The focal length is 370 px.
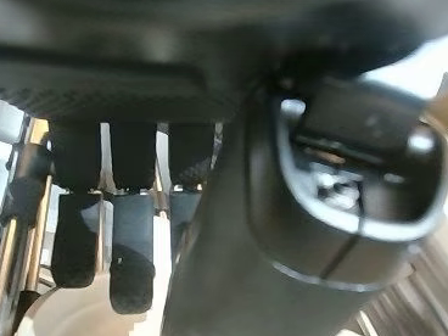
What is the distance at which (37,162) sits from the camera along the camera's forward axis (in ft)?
0.412

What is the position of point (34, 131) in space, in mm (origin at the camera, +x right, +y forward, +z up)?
(-80, 152, 16)

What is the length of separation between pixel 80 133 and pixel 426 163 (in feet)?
0.293

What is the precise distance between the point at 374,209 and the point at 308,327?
2.2 cm

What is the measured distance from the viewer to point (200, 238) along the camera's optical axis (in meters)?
0.063

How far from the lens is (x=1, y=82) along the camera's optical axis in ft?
0.198

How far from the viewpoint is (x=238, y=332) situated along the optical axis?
0.208 ft

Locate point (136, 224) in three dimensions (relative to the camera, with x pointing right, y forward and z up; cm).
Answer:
(-3.0, 12.6, -2.0)

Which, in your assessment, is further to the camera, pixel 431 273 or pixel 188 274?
pixel 431 273

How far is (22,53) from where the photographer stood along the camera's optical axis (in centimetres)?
5.4

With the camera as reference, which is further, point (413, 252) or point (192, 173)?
point (192, 173)

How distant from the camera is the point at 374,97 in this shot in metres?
0.053

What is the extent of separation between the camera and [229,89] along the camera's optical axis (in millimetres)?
62

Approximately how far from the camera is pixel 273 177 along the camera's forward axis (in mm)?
50

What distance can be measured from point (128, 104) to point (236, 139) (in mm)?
26

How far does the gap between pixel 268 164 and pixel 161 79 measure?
0.023 meters

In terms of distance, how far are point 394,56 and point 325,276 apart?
0.031 metres

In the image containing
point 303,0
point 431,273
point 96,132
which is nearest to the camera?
point 303,0

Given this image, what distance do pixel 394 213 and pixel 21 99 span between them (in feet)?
0.214

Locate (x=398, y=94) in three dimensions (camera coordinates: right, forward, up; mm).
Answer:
(22, 53, 9)

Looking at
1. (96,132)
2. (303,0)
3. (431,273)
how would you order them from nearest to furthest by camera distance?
1. (303,0)
2. (96,132)
3. (431,273)

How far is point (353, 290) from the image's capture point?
0.054 metres
